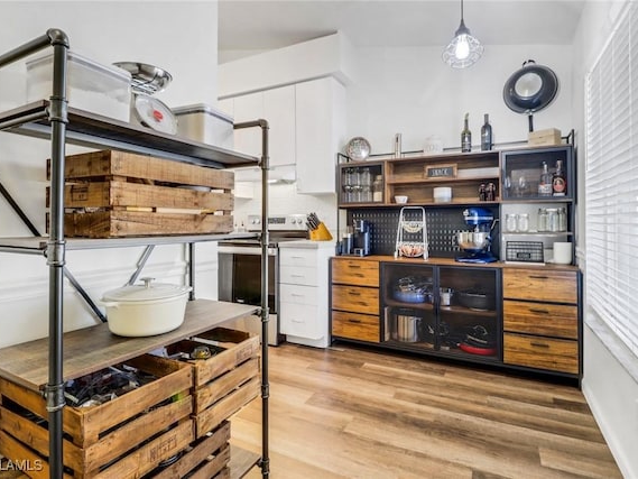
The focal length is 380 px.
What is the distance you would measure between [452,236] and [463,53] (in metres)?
1.51

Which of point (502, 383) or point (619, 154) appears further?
point (502, 383)

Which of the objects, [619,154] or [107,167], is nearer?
[107,167]

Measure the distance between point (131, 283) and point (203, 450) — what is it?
0.69 meters

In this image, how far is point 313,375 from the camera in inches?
109

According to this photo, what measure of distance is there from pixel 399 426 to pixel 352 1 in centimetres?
297

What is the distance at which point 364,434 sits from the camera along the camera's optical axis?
1989 millimetres

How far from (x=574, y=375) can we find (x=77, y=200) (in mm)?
2970

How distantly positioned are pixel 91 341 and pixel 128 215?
43cm

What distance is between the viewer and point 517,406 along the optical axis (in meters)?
2.27

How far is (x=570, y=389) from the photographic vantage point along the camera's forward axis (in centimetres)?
251

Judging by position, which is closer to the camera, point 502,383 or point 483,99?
point 502,383

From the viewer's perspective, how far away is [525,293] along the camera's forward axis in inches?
105

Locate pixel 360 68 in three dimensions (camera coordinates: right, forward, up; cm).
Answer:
(41, 374, 168)

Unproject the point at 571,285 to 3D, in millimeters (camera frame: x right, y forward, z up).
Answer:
(1700, 2535, -310)

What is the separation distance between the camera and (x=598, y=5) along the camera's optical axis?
6.88 ft

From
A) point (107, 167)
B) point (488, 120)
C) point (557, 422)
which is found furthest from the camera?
point (488, 120)

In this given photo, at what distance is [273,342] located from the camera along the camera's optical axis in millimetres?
3426

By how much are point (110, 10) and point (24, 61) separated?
43 centimetres

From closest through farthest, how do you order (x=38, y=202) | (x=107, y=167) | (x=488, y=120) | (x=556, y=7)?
(x=107, y=167) → (x=38, y=202) → (x=556, y=7) → (x=488, y=120)

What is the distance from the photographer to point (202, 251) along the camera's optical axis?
1.90 meters

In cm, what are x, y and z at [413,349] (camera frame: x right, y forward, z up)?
(77, 307, -89)

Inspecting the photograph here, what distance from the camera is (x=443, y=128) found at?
342 centimetres
